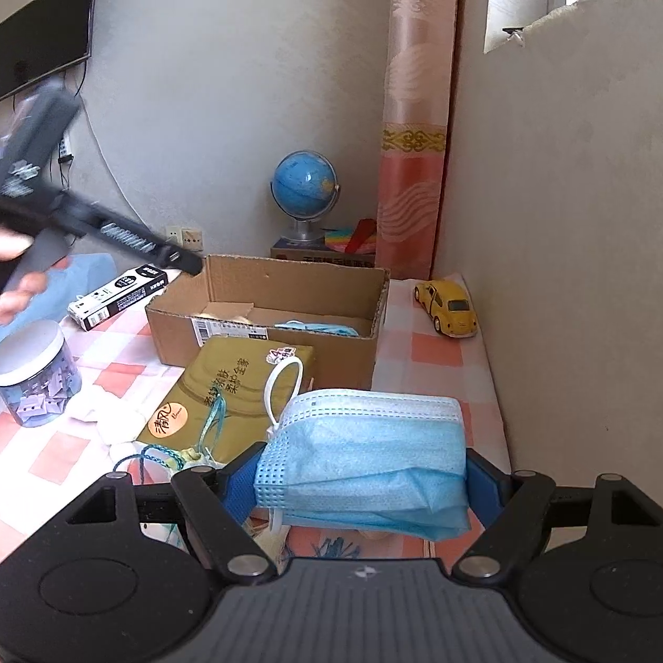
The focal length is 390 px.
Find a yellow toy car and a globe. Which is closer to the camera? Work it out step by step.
Yellow toy car: pixel (444, 300), depth ~ 44.6 cm
Globe: pixel (304, 186), depth ~ 105.9 cm
Comparison: 44.6 < 105.9
Closer: yellow toy car
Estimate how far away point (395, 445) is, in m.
0.125
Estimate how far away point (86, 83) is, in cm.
95.5
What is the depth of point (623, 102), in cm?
14.9
